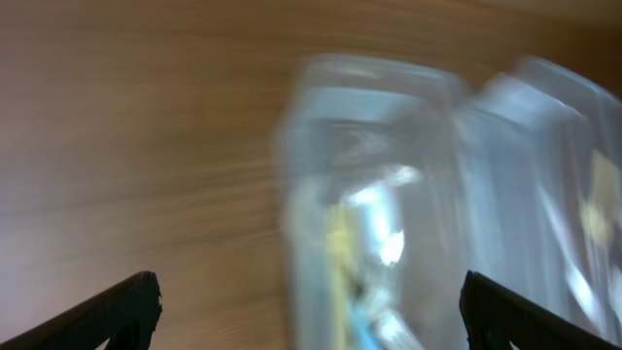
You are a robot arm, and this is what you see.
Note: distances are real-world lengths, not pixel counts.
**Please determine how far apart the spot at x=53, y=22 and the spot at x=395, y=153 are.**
31.6 cm

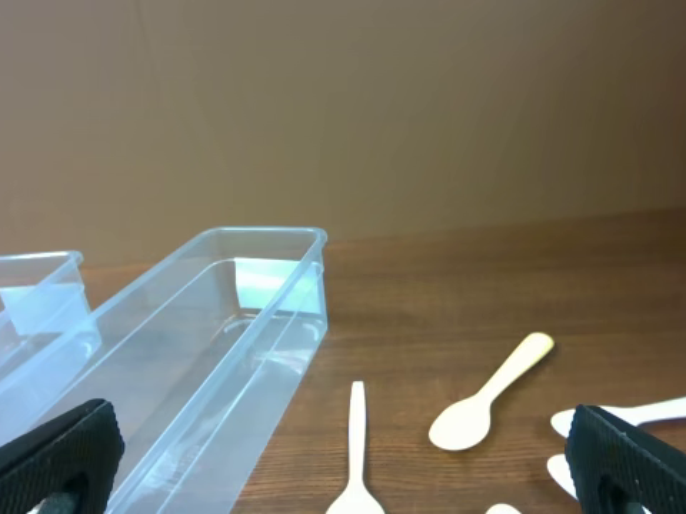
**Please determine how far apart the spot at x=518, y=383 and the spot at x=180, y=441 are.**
24.8 cm

